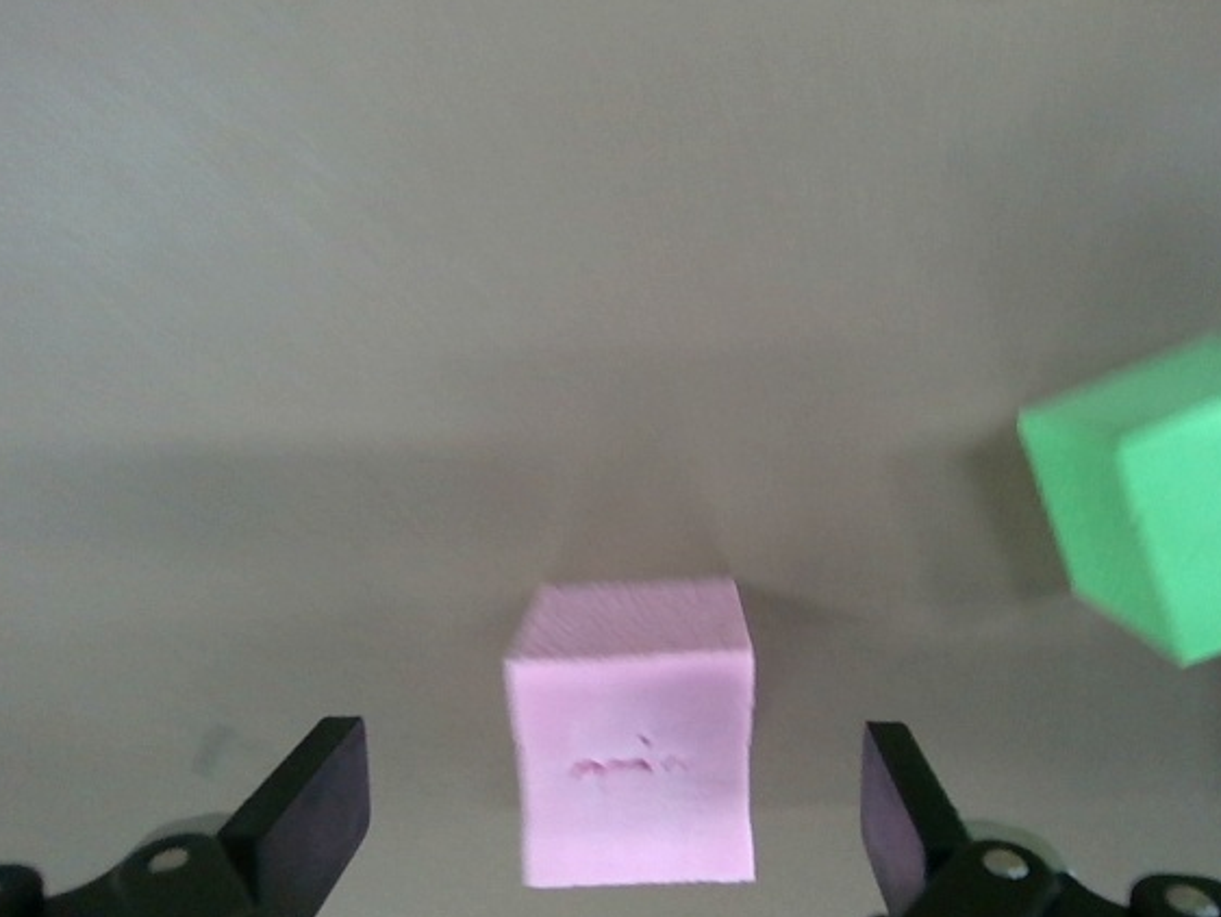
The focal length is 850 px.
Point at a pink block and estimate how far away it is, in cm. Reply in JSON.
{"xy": [628, 674], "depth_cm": 20.5}
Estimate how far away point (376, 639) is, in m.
0.267
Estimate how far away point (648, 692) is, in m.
0.205
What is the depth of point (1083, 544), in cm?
23.9
